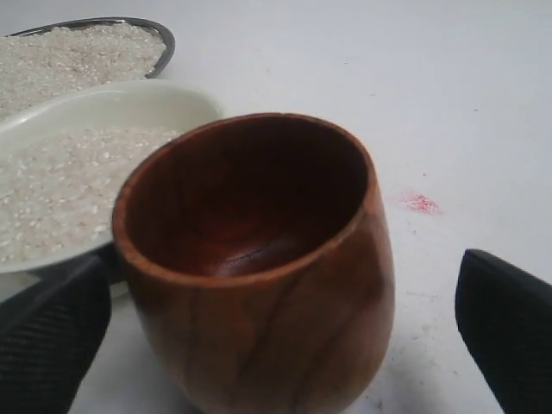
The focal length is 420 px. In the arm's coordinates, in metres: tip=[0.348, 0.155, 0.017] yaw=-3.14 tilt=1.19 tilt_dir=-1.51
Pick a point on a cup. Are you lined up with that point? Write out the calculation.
Cup: at (260, 285)
Spot straight below the gripper: (293, 376)
Offset right in the picture ~ -0.001 m
Offset up in the picture ~ -0.016 m, ignoring height (the point only appears above the landing spot because of the viewpoint)
Picture right, in the arm's axes = (cos(yaw), sin(yaw)) = (cos(-3.14), sin(-3.14)) = (-1.000, -0.002)
Picture up, in the arm's axes = (-sin(yaw), cos(yaw)) = (0.002, -1.000)
Move = offset right * picture right + offset up * picture up = -0.001 * (-1.000, -0.002) + (-0.016) * (0.002, -1.000) = (0.001, 0.016) m
Goal = tip + move = (0.348, 0.155) + (0.001, 0.016) = (0.349, 0.171) m
Distance to move = sqrt(0.001**2 + 0.016**2) = 0.016 m
Lined up (within 0.02 m)? 0.016 < 0.02, so yes
